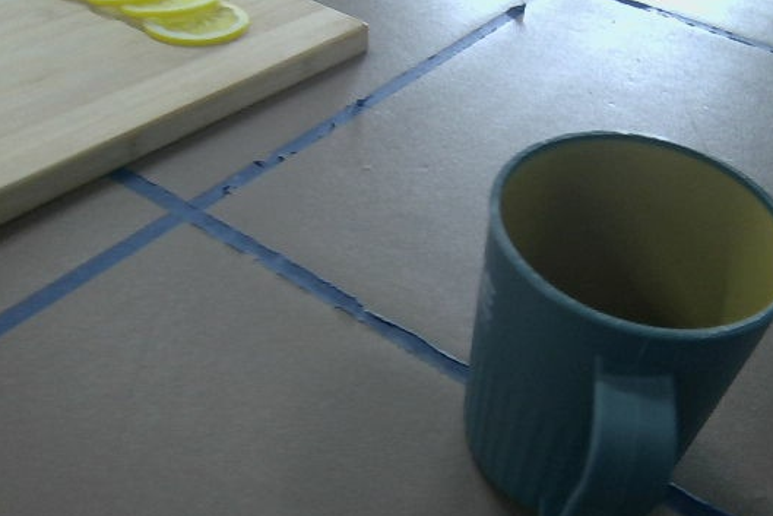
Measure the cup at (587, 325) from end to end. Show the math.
True span ≈ 12.1 cm
Endpoints: (489, 480), (697, 153)
Span in pixels = √((697 - 489)² + (480 - 153)²) = 388 px
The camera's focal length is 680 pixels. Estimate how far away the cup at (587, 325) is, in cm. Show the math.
Depth = focal length × true span / span in pixels = 680 × 12.1 / 388 = 21.2 cm
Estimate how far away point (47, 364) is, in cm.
24.2
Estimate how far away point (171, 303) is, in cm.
26.7
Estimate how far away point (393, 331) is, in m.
0.27
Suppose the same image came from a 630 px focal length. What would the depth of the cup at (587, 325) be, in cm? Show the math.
Depth = focal length × true span / span in pixels = 630 × 12.1 / 388 = 19.6 cm
